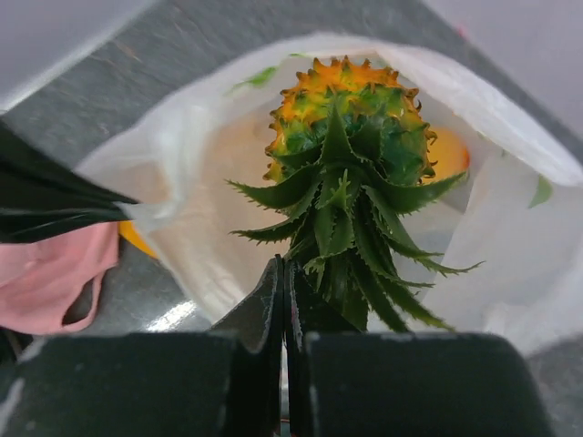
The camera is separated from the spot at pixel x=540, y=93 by 45.4 centimetres.
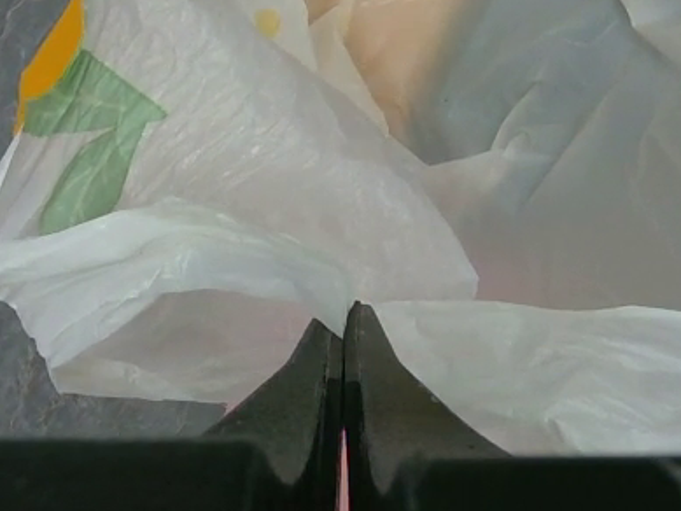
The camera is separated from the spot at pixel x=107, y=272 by 14.5 centimetres.
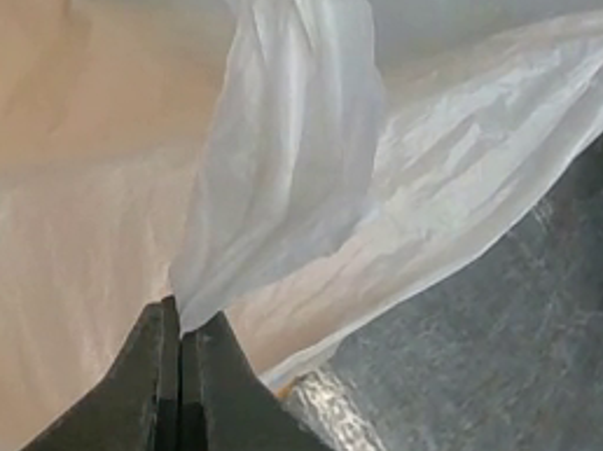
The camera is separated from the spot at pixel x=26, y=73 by 31.1 centimetres.
